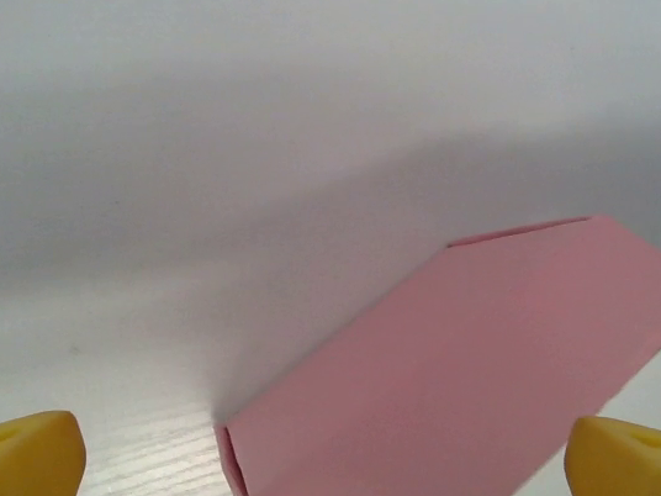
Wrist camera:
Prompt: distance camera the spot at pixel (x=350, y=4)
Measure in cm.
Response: 24.3 cm

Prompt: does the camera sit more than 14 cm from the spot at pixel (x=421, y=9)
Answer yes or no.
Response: yes

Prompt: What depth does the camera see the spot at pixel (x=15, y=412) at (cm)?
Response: 19.4 cm

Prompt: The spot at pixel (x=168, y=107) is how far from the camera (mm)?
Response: 215 mm

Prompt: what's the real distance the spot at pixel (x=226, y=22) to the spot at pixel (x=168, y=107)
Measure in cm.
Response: 4.9 cm

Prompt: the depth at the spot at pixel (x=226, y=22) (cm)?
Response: 22.4 cm

